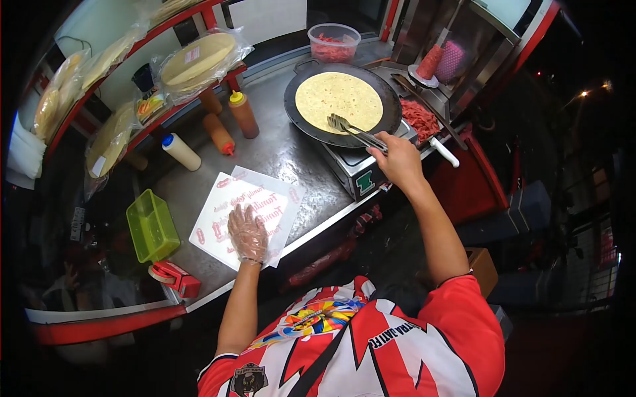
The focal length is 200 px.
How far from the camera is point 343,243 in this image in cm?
103.4

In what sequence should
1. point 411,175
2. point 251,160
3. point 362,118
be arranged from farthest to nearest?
point 251,160, point 362,118, point 411,175

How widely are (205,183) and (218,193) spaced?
82mm

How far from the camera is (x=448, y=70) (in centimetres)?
57.0

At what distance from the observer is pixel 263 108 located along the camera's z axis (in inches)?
28.42

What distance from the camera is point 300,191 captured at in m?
0.613

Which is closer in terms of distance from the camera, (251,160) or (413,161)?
(413,161)

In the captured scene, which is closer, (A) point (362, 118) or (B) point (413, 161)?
(B) point (413, 161)

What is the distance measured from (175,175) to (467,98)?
3.869 feet

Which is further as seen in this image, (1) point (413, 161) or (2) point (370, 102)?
(2) point (370, 102)

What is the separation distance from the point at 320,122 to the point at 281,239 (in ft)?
1.117

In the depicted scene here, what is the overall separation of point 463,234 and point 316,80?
123.6 centimetres

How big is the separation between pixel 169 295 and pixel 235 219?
1.212 ft

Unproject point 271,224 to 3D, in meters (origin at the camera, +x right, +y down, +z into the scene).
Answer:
(-0.130, 0.069, 0.583)

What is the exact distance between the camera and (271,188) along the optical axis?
615mm

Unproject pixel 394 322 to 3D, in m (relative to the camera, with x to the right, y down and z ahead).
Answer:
(0.118, 0.183, 0.249)

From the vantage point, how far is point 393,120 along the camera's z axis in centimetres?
50.8

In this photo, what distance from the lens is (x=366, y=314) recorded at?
0.968ft

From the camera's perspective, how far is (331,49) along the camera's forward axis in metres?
0.650

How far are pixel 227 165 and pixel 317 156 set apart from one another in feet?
1.019

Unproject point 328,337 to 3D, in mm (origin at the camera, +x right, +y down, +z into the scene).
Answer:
(21, 228, 285)

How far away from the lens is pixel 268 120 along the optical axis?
2.302 ft

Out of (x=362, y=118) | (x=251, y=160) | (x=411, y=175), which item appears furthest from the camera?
(x=251, y=160)
